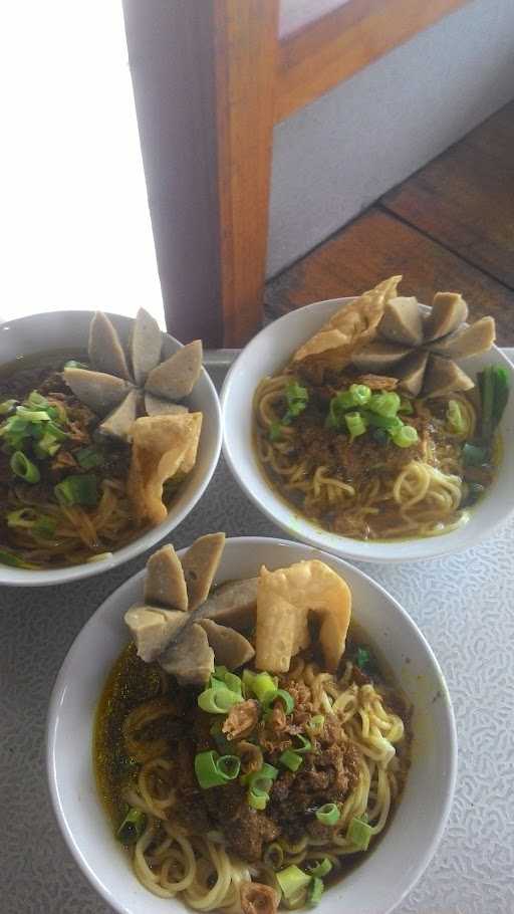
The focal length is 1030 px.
I want to know how far the fried wonton cracker @ (x=160, y=459) is from the camera.
Looks like 603 mm.
